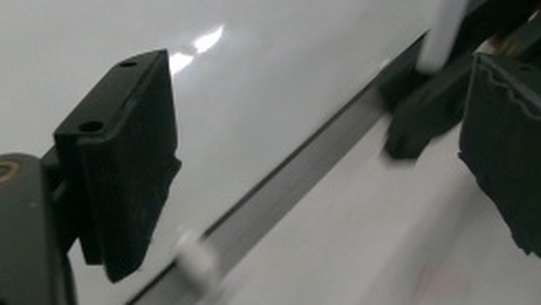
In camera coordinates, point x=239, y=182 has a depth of 0.235 m.
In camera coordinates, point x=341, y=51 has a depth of 0.281 m.
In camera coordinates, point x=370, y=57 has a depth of 0.292 m.
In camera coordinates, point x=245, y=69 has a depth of 0.249 m.
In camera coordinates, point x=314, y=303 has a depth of 0.227 m.
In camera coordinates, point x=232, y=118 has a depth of 0.240 m.
